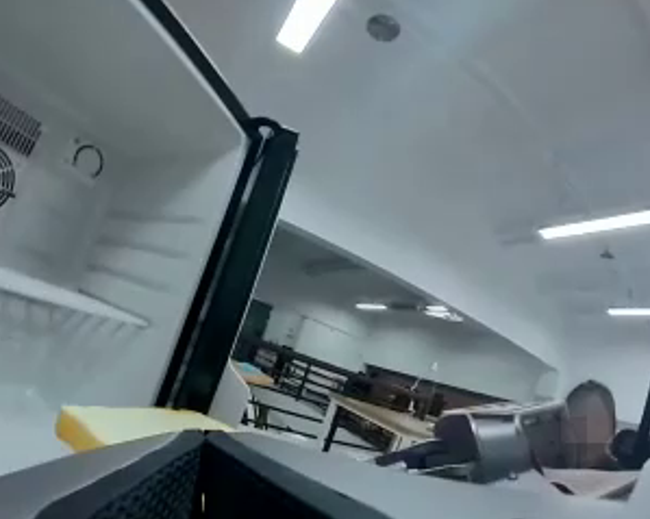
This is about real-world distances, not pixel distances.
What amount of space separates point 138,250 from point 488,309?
16.563 ft

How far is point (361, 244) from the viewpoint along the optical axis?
3.688 meters

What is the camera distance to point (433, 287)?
13.769 ft

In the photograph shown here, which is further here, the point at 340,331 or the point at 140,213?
the point at 340,331

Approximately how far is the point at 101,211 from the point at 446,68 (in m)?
3.299

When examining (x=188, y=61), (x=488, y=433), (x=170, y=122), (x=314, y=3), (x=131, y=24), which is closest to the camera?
(x=488, y=433)

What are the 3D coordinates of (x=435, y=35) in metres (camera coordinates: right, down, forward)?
(1.034, -1.828, 2.602)

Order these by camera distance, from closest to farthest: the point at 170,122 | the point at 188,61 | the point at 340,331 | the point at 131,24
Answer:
1. the point at 131,24
2. the point at 188,61
3. the point at 170,122
4. the point at 340,331

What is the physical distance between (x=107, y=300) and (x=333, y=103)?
3166mm

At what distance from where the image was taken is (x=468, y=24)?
2.482m

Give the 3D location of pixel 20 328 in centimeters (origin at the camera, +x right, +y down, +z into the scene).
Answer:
(-37.3, 9.0, 28.8)

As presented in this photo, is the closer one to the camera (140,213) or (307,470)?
(307,470)

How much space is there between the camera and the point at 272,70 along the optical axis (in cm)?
279.2

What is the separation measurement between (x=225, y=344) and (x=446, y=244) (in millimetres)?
4178

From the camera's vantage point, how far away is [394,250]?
3880mm

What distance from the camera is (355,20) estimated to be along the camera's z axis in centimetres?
249.7

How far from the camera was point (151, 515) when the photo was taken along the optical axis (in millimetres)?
64

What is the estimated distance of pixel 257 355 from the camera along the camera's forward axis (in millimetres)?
4337

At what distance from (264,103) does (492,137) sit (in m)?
2.356

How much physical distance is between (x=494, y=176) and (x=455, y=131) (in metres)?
0.812

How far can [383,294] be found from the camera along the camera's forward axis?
200.68 inches

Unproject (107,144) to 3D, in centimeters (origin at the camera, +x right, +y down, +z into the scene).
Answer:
(-29.0, -16.9, 37.5)

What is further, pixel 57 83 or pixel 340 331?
pixel 340 331
